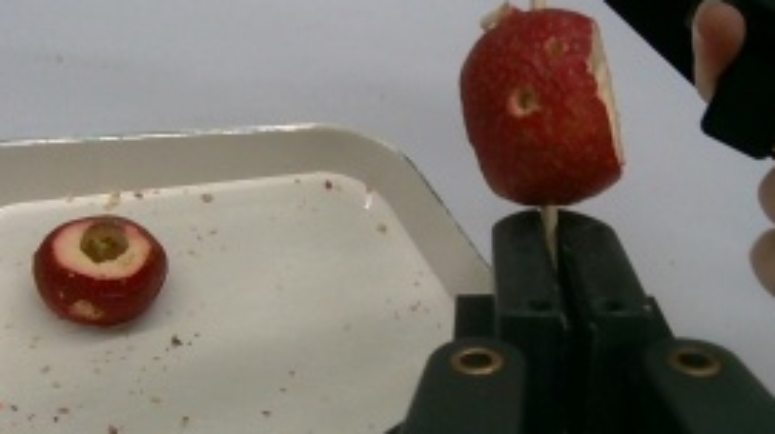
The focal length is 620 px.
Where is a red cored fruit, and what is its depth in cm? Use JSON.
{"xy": [101, 258], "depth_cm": 15.8}
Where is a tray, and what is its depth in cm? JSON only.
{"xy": [81, 424], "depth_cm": 14.2}
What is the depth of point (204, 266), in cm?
18.6
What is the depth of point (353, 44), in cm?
32.3
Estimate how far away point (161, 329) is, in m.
0.166
